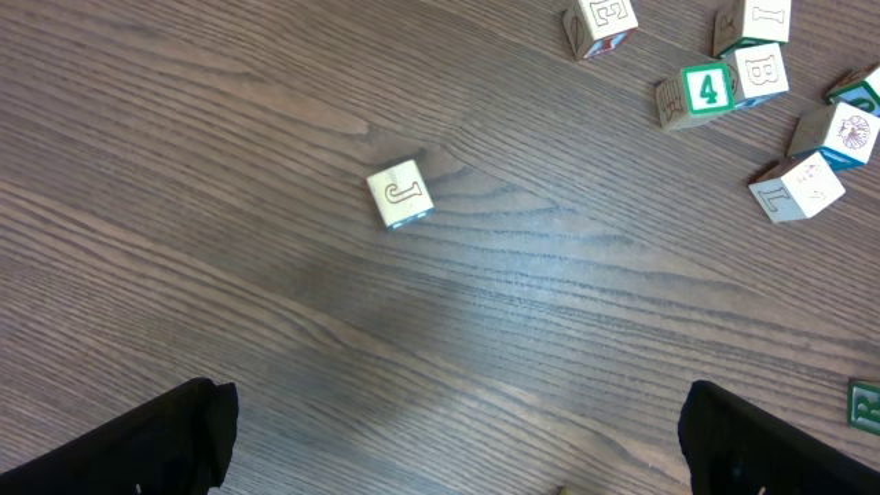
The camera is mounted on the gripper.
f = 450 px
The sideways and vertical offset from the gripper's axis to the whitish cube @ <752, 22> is 19.2 cm to the right and 7.7 cm up.
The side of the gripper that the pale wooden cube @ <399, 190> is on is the left.
